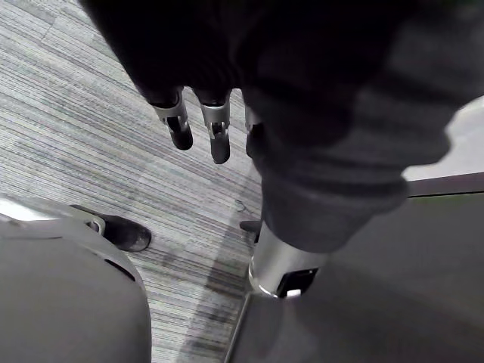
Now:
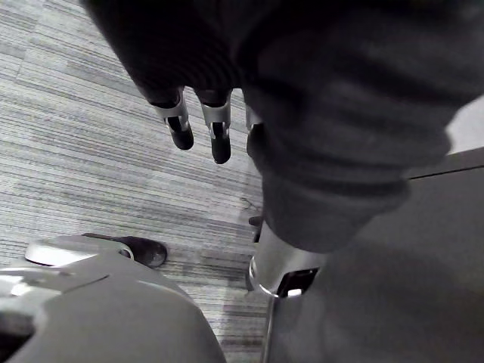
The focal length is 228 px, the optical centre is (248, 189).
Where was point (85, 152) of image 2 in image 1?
[91, 124]
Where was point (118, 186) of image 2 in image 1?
[116, 164]
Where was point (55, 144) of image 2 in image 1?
[64, 111]
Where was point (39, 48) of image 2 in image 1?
[70, 17]
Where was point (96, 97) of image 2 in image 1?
[114, 75]
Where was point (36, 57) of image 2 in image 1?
[65, 25]
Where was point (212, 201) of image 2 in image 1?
[206, 197]
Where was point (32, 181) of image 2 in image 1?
[33, 142]
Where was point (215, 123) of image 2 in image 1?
on the gripper
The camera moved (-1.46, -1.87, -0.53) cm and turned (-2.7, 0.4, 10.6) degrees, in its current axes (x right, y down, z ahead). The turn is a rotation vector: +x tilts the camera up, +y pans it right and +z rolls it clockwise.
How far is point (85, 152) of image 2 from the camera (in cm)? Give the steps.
Same point in image 1: (91, 124)
Lens distortion: small
With the camera's turn undone = (91, 124) rotated by (2.7, -0.4, -10.6) degrees = (76, 143)
Shift in x = 76 − 85 = -9 px, too small to triangulate
Depth by eye ≈ 51.7 cm
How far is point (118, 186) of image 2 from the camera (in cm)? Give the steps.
Same point in image 1: (116, 164)
Lens distortion: small
With the camera's turn undone = (116, 164) rotated by (2.7, -0.4, -10.6) degrees = (110, 178)
Shift in x = 110 − 118 = -8 px, too small to triangulate
Depth by eye ≈ 53.8 cm
